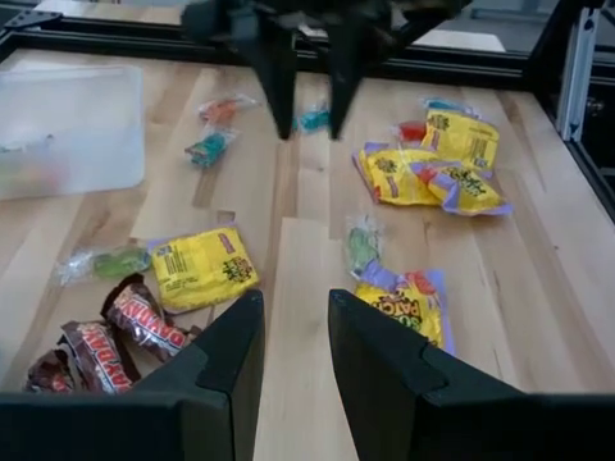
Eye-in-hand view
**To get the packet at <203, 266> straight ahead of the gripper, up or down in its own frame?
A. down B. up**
A.

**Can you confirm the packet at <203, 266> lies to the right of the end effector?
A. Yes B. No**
B.

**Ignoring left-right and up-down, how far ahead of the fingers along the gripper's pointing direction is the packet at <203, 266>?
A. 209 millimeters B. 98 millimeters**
A.

